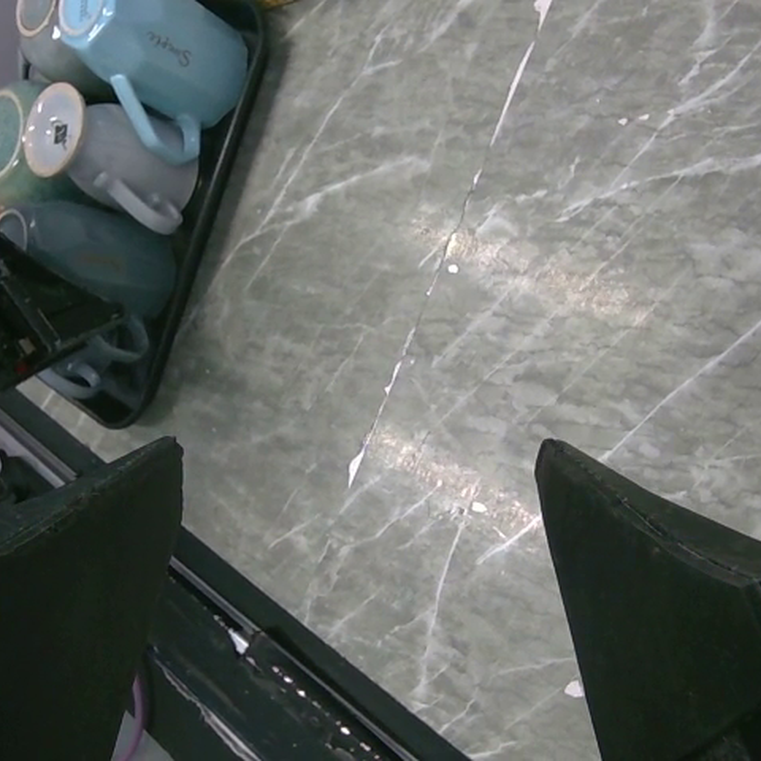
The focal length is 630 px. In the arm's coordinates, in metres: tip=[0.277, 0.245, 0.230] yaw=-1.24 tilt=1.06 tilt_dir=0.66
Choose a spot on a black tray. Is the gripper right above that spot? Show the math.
Black tray: at (121, 411)
Going straight down, the gripper lands at: (583, 444)
Gap right in the picture: about -0.364 m
Gap up in the picture: about 0.026 m
Picture right, in the arm's axes = (cos(yaw), sin(yaw)) = (cos(-1.24), sin(-1.24)) = (0.325, -0.946)
Picture up, in the arm's axes = (-sin(yaw), cos(yaw)) = (0.946, 0.325)
Move = gap right * picture right + gap up * picture up = -0.364 * (0.325, -0.946) + 0.026 * (0.946, 0.325) = (-0.094, 0.353) m
Goal = tip + move = (0.277, 0.245) + (-0.094, 0.353) = (0.183, 0.598) m
Distance to move = sqrt((-0.094)^2 + 0.353^2) = 0.365 m
Lined up (within 0.02 m)? 0.365 >= 0.02, so no
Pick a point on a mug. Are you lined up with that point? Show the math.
Mug: at (81, 141)
Going straight down, the gripper lands at: (583, 444)
Gap right in the picture: about -0.299 m
Gap up in the picture: about 0.204 m
Picture right, in the arm's axes = (cos(yaw), sin(yaw)) = (cos(-1.24), sin(-1.24)) = (0.325, -0.946)
Picture up, in the arm's axes = (-sin(yaw), cos(yaw)) = (0.946, 0.325)
Move = gap right * picture right + gap up * picture up = -0.299 * (0.325, -0.946) + 0.204 * (0.946, 0.325) = (0.096, 0.349) m
Goal = tip + move = (0.277, 0.245) + (0.096, 0.349) = (0.373, 0.594) m
Distance to move = sqrt(0.096^2 + 0.349^2) = 0.362 m
Lined up (within 0.02 m)? 0.362 >= 0.02, so no
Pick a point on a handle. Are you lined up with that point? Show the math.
Handle: at (164, 221)
Going straight down, the gripper lands at: (583, 444)
Gap right in the picture: about -0.287 m
Gap up in the picture: about 0.164 m
Picture right, in the arm's axes = (cos(yaw), sin(yaw)) = (cos(-1.24), sin(-1.24)) = (0.325, -0.946)
Picture up, in the arm's axes = (-sin(yaw), cos(yaw)) = (0.946, 0.325)
Move = gap right * picture right + gap up * picture up = -0.287 * (0.325, -0.946) + 0.164 * (0.946, 0.325) = (0.062, 0.325) m
Goal = tip + move = (0.277, 0.245) + (0.062, 0.325) = (0.339, 0.570) m
Distance to move = sqrt(0.062^2 + 0.325^2) = 0.331 m
Lined up (within 0.02 m)? 0.331 >= 0.02, so no
